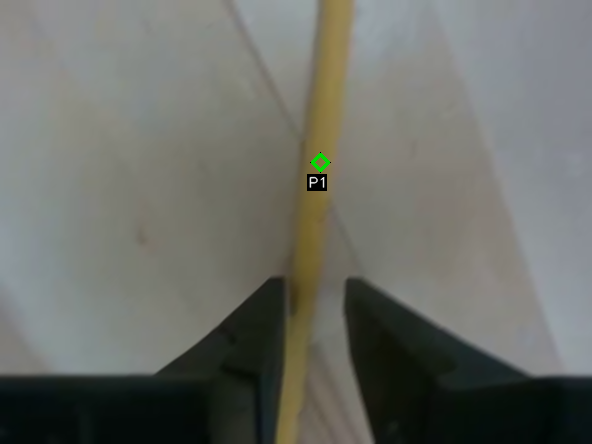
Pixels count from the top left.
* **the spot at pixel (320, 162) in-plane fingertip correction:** Right: 1 mm and up: 35 mm.
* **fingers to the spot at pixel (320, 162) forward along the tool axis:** 6 mm.
